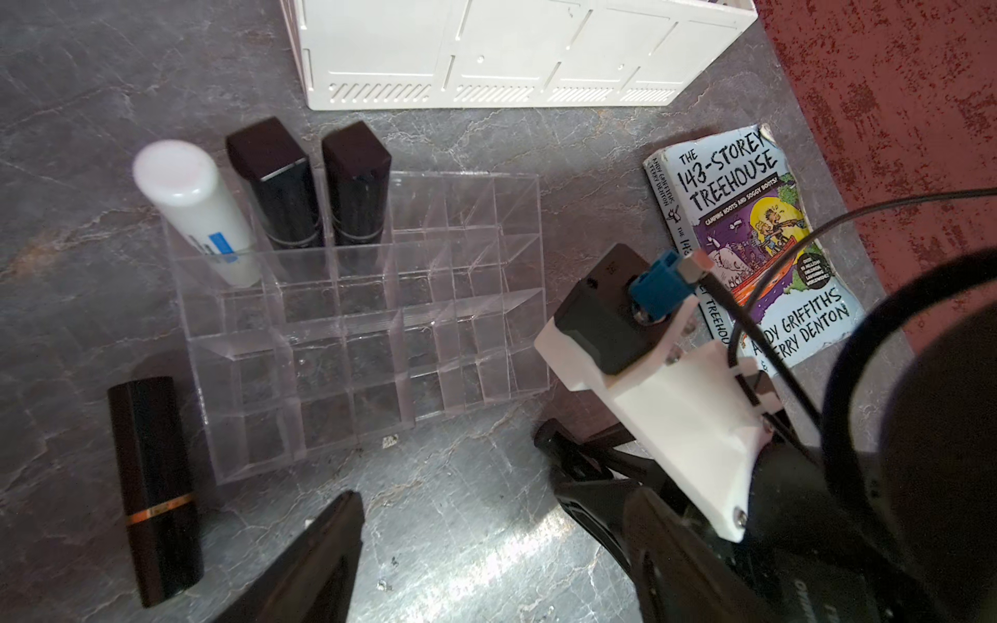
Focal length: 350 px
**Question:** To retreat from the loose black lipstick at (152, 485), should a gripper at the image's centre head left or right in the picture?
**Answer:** right

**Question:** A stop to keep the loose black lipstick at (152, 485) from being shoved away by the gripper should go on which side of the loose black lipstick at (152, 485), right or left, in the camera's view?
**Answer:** left

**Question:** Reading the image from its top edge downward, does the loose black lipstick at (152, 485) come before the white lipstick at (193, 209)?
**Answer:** no

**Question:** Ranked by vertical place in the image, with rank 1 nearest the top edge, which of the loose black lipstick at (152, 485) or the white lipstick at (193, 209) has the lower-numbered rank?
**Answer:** the white lipstick

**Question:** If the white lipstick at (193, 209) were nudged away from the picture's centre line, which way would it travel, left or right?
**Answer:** left

